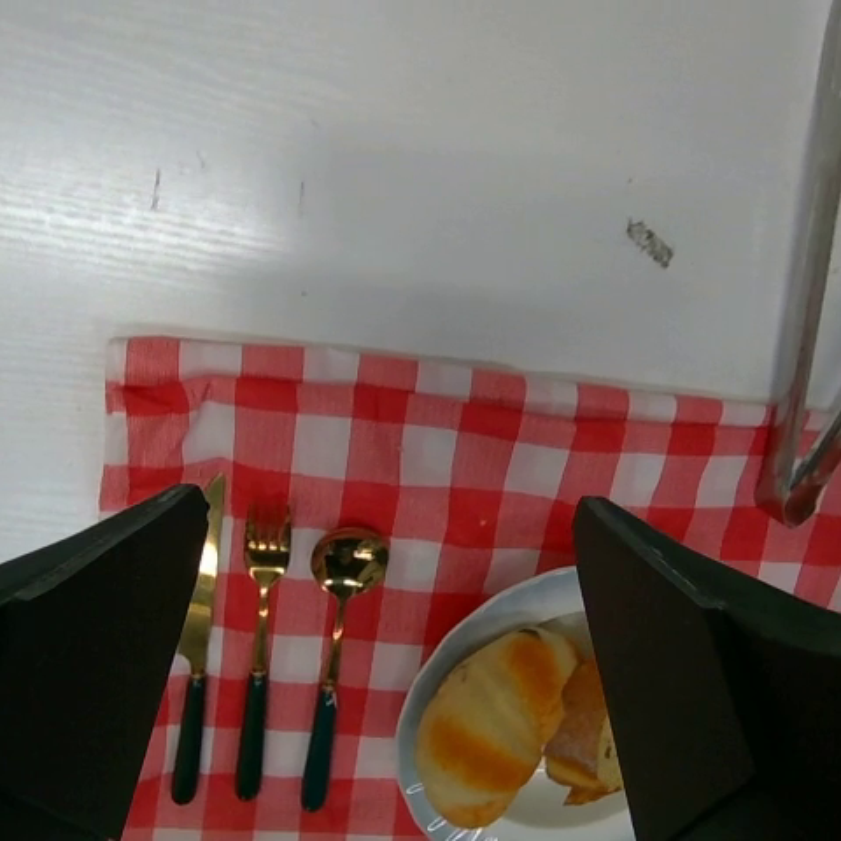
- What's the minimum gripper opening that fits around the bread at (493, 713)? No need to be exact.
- The span of the bread at (493, 713) from edge to edge is 5 cm.
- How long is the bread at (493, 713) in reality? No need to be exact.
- Judging from the image, the bread at (493, 713) is about 10 cm long.
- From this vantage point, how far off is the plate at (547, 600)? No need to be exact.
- In camera coordinates, the plate at (547, 600) has a depth of 35 cm.
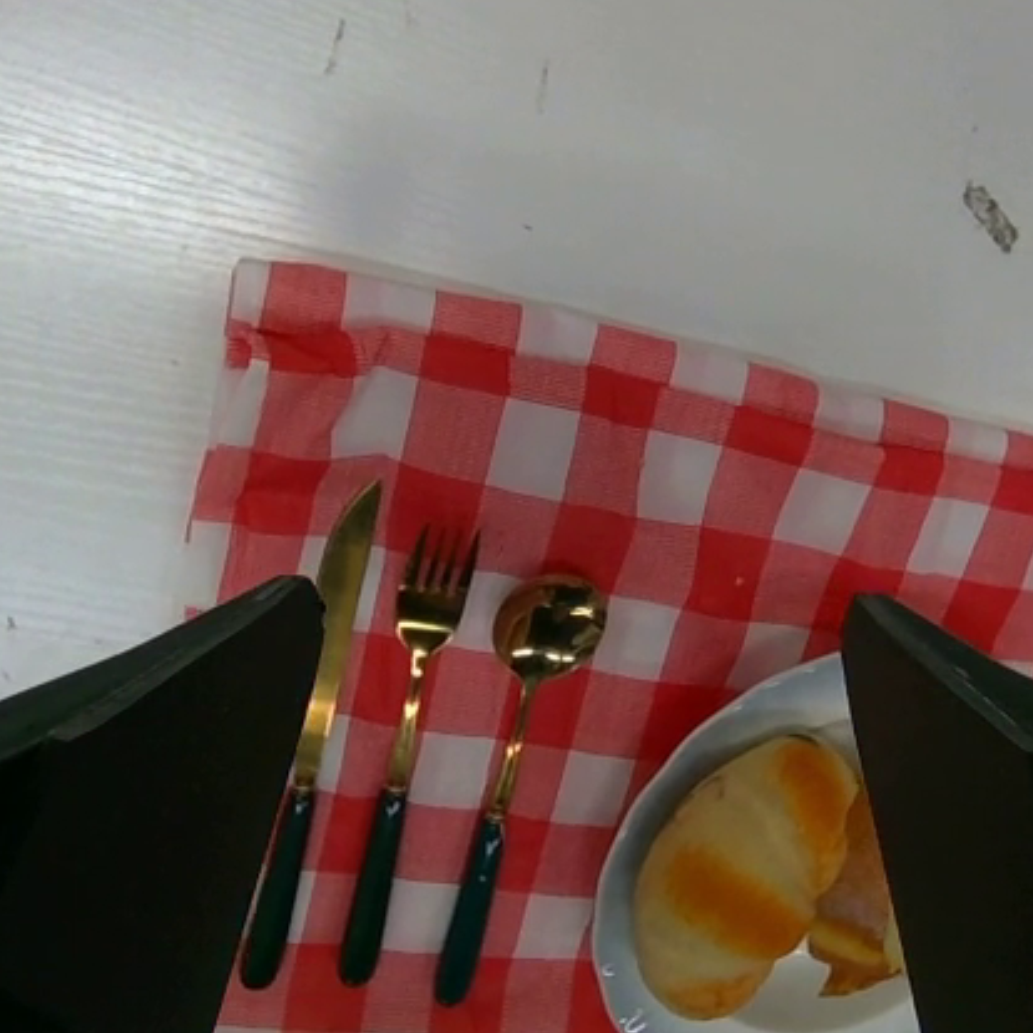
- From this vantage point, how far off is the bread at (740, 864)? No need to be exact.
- In camera coordinates, the bread at (740, 864) has a depth of 31 cm.
